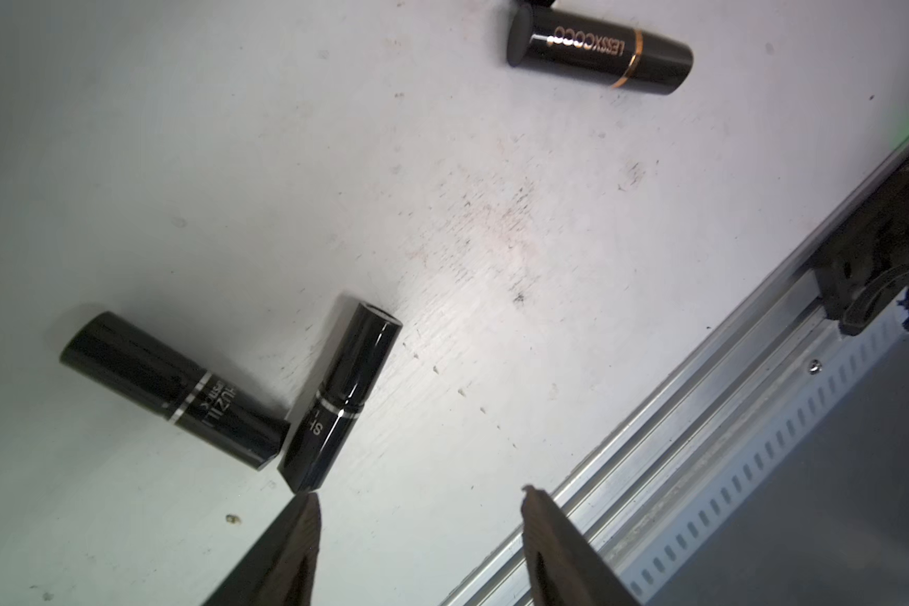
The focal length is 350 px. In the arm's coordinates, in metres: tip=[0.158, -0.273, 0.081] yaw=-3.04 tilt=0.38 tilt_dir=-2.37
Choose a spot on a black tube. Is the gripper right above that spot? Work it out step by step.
Black tube: at (341, 404)
Spot straight below the gripper: (377, 388)
Offset right in the picture ≈ -0.018 m
Offset up in the picture ≈ 0.005 m (measured parallel to the ground, though from here the point appears below the landing spot)
Picture right, in the arm's axes = (cos(yaw), sin(yaw)) = (cos(-3.04), sin(-3.04)) = (-0.995, -0.101)
Picture up, in the arm's axes = (-sin(yaw), cos(yaw)) = (0.101, -0.995)
Move = offset right × picture right + offset up × picture up = -0.018 × (-0.995, -0.101) + 0.005 × (0.101, -0.995) = (0.018, -0.003) m
Goal = tip + move = (0.158, -0.273) + (0.018, -0.003) = (0.176, -0.276) m
Length of the move = √(0.018² + (-0.003)²) = 0.018 m
Lined up (within 0.02 m)? 0.018 < 0.02, so yes
